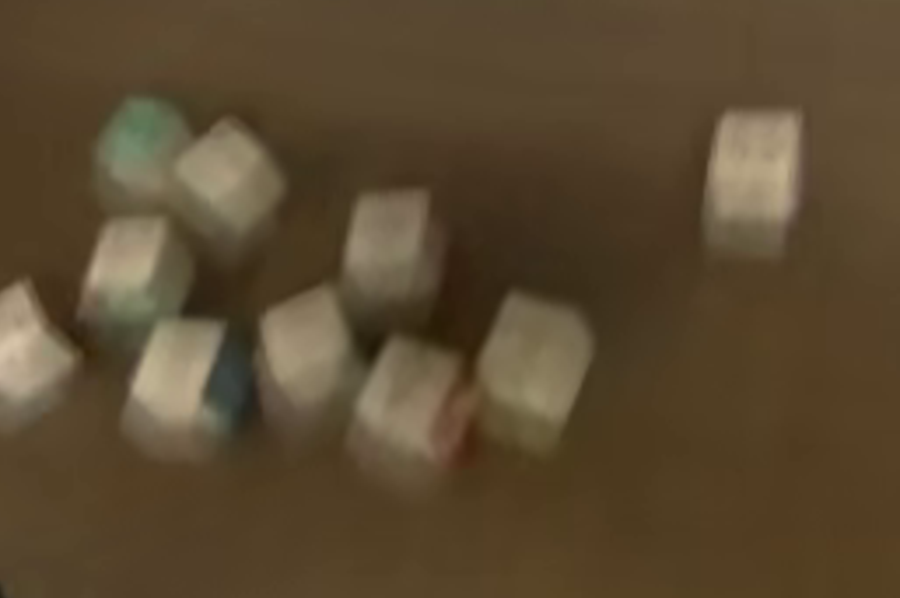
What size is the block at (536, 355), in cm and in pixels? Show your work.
True size ≈ 5.7 cm
Endpoints: (501, 443), (556, 307)
Size in the image = sqrt((556 - 501)^2 + (443 - 307)^2) = 147 px
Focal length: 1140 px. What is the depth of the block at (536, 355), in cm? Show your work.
Depth = focal length * true size / size in the image = 1140 * 5.7 / 147 = 44.2 cm
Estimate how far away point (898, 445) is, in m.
0.392
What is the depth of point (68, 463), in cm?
45.6
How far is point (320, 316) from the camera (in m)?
0.435
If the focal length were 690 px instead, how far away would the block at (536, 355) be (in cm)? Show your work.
Depth = focal length * true size / size in the image = 690 * 5.7 / 147 = 26.8 cm
